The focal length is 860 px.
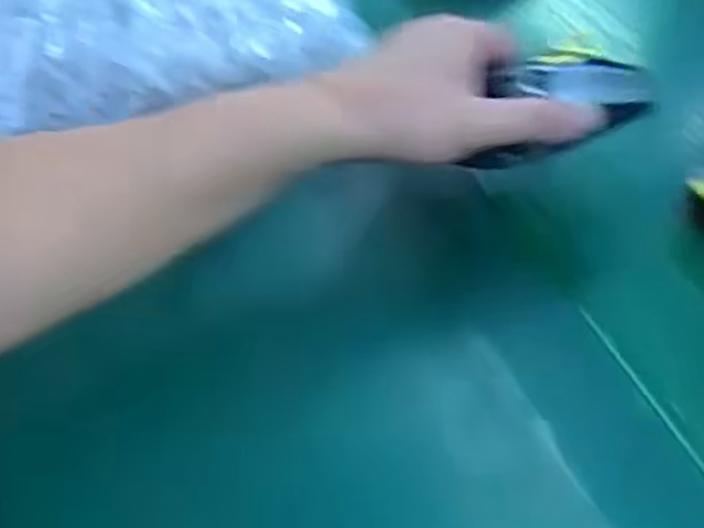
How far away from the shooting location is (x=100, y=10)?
1.879 feet

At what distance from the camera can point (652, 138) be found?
0.890m

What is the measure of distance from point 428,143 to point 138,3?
9.86 inches

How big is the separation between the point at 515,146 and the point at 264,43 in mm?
202

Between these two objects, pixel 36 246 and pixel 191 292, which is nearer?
pixel 36 246

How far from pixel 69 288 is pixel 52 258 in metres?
0.016

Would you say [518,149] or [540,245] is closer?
[518,149]

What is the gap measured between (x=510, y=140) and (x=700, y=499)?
18.9 cm

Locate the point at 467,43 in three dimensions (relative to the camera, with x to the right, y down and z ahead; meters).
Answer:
(0.061, -0.116, 0.452)

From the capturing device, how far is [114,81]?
55.9 centimetres

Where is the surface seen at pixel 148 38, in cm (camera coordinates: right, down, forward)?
(-12.9, -14.3, 55.3)

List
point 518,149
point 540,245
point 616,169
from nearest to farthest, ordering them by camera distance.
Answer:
point 518,149 → point 540,245 → point 616,169

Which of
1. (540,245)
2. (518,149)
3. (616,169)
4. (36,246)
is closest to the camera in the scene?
(36,246)

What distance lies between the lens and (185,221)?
411 millimetres

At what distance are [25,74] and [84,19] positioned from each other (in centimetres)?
5.1

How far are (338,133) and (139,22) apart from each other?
0.209 m

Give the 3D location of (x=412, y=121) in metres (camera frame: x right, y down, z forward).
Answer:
(0.030, -0.070, 0.420)

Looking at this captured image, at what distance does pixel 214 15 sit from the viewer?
0.564 metres

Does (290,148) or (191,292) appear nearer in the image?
(290,148)

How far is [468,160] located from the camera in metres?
0.439

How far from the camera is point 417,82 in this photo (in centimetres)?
42.2

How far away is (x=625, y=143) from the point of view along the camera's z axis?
90.5 centimetres

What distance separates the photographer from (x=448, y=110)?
41.9 cm
